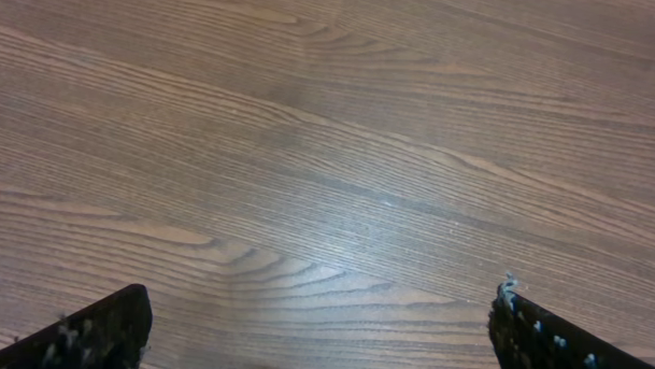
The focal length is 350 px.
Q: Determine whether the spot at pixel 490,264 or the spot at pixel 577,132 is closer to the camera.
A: the spot at pixel 490,264
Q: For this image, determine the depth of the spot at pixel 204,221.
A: about 13.8 in
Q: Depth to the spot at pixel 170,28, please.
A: about 16.1 in
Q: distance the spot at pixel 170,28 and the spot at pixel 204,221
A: about 9.3 in
